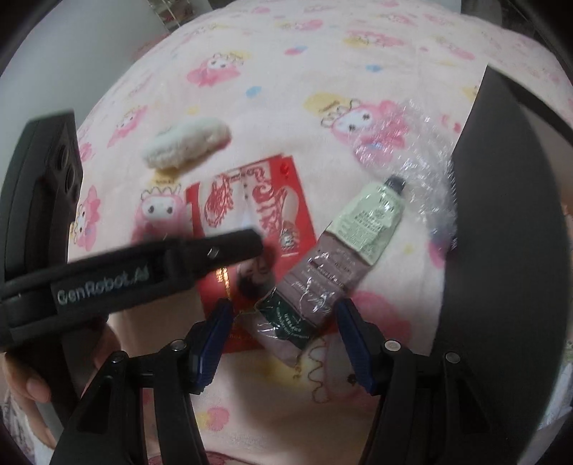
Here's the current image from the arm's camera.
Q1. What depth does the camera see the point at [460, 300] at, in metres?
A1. 0.095 m

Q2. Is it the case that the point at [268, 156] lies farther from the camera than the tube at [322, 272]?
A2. yes

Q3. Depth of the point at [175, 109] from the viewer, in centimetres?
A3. 21.7 cm

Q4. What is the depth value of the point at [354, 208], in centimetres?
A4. 13.3 cm

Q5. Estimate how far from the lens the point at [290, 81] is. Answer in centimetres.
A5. 19.3 cm

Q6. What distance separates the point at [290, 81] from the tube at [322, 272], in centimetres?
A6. 20.6 cm

